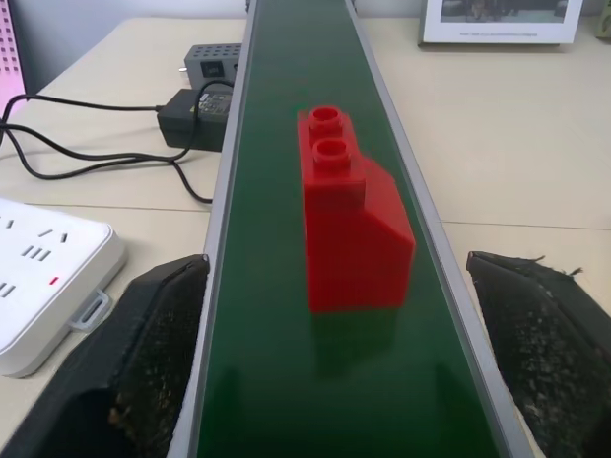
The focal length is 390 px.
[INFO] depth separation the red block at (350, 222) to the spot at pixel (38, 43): 55.0 cm
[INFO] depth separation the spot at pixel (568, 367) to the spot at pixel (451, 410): 4.3 cm
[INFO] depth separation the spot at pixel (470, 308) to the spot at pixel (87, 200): 15.7 cm
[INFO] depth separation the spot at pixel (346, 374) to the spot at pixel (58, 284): 7.4 cm
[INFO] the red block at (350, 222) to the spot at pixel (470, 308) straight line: 5.9 cm
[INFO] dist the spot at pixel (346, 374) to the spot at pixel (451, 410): 3.1 cm
